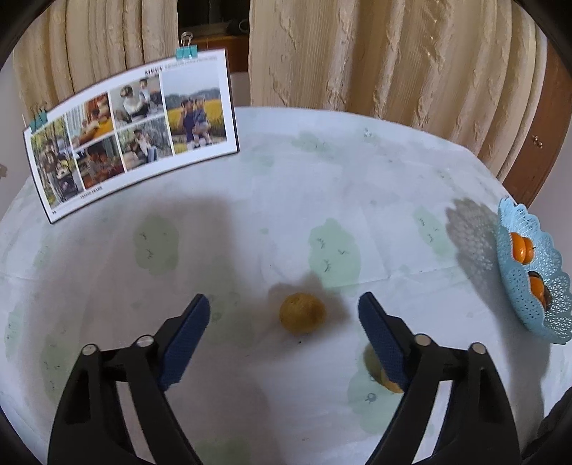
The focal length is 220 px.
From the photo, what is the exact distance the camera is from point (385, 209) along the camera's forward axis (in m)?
0.21

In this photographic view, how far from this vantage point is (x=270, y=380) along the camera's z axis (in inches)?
4.38

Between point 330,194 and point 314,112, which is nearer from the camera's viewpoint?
point 330,194

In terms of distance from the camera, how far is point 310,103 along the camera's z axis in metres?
0.49

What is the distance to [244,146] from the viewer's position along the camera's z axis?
0.28 metres

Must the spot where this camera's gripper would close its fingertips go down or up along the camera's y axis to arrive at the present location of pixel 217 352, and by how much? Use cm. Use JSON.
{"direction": "down", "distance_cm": 3.8}

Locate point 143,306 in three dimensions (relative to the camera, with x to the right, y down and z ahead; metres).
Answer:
(-0.104, 0.052, 0.132)

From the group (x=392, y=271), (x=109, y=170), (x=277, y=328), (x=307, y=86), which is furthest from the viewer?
(x=307, y=86)

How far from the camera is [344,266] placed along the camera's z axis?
167mm

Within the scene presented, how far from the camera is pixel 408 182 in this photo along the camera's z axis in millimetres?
252

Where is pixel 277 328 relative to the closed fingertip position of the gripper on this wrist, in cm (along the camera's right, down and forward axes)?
(-0.4, 2.5, 0.3)

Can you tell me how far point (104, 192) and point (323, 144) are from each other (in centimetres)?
30.2

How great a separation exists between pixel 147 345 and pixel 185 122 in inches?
9.46

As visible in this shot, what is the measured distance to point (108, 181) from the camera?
0.20m

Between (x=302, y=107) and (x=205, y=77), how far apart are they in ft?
1.24

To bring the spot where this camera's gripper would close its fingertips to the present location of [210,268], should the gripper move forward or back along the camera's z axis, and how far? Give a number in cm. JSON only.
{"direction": "forward", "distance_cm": 2.8}

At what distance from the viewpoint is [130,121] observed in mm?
180

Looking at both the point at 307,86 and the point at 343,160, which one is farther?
the point at 307,86

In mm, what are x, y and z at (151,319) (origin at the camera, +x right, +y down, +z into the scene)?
(-94, 59, 127)

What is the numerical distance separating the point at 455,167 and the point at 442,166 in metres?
0.05

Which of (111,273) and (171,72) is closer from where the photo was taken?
(111,273)

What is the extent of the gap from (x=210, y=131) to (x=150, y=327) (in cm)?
22.1

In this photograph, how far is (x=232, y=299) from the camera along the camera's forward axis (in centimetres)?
14.4

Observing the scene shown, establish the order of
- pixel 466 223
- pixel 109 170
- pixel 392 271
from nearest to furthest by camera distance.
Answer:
pixel 392 271 → pixel 109 170 → pixel 466 223

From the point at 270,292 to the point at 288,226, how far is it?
0.06 metres

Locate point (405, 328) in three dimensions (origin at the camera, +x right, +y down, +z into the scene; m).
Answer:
(0.051, 0.038, 0.076)

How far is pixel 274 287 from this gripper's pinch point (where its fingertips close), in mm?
23
